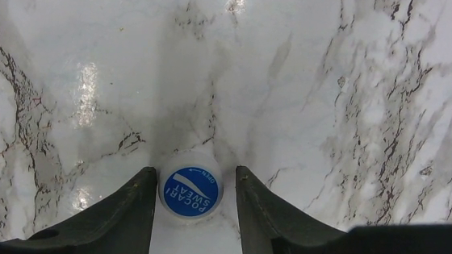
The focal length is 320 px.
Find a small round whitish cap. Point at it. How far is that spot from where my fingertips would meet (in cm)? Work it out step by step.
Where the fingertips would meet: pixel (195, 174), depth ≈ 14.9 cm
Small round whitish cap: pixel (190, 176), depth ≈ 13.8 cm
Forward = object depth - fingertip depth = 13.8 - 14.9 = -1.1 cm
Right of the fingertips ≈ -0.1 cm
Down from the fingertips ≈ 0.0 cm
Distance = √(forward² + right² + down²) = √((-1.1)² + (-0.1)² + 0.0²) = 1.1 cm
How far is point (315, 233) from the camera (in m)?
0.071
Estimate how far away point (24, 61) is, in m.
0.134
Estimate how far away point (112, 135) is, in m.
0.146
